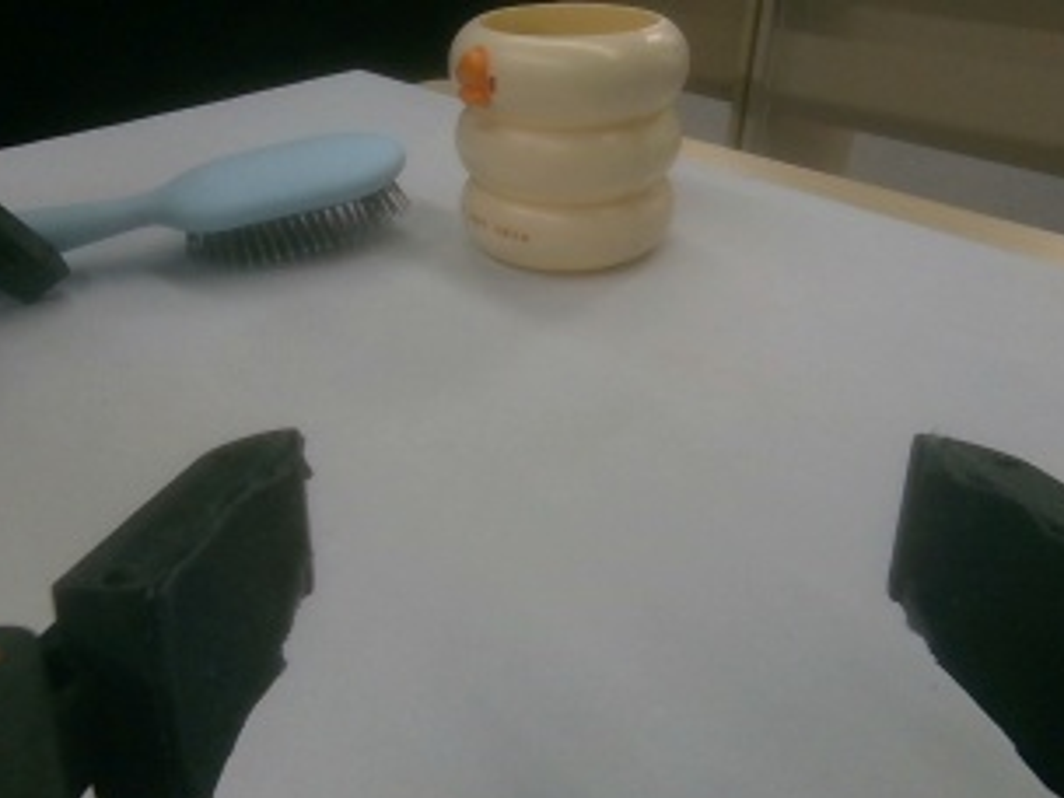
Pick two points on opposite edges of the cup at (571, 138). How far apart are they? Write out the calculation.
Physical span ~ 9.9 cm
Edge pixels: (456, 138), (680, 138)
Apparent span = 680 - 456 = 224 px
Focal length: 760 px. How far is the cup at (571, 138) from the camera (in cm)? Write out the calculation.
Depth = focal length * physical span / apparent span = 760 * 9.9 / 224 = 33.6 cm
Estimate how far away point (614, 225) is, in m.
0.341
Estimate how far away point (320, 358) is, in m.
0.300
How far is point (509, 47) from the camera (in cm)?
30.0
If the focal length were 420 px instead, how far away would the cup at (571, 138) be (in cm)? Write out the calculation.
Depth = focal length * physical span / apparent span = 420 * 9.9 / 224 = 18.6 cm
